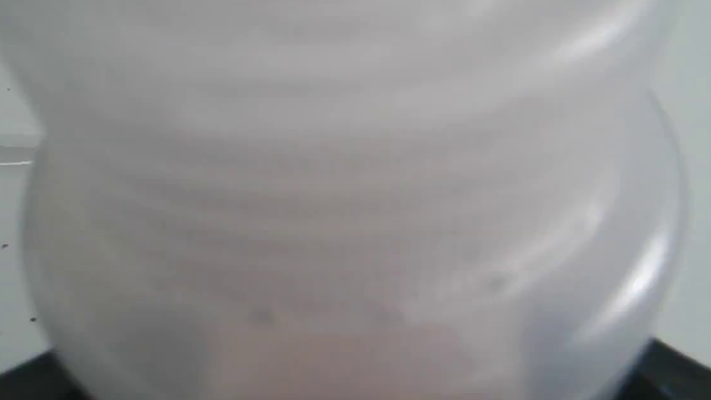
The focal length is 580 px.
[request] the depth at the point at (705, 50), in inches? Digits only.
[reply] 11.5
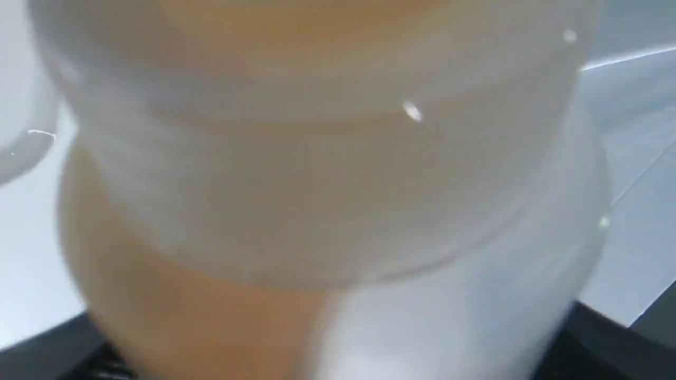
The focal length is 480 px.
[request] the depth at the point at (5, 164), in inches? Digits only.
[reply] 12.0
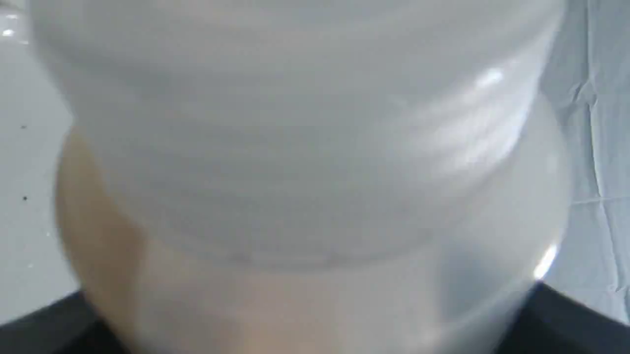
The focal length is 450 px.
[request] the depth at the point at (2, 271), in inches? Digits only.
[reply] 10.7
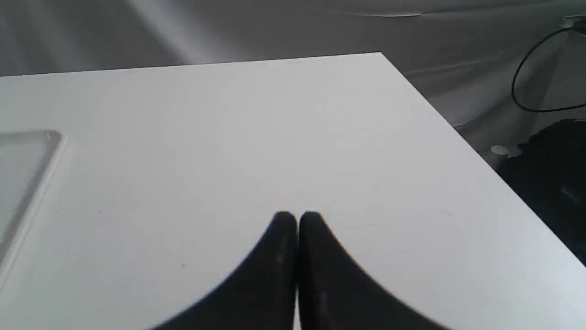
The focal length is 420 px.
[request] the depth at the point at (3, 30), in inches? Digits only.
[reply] 41.7
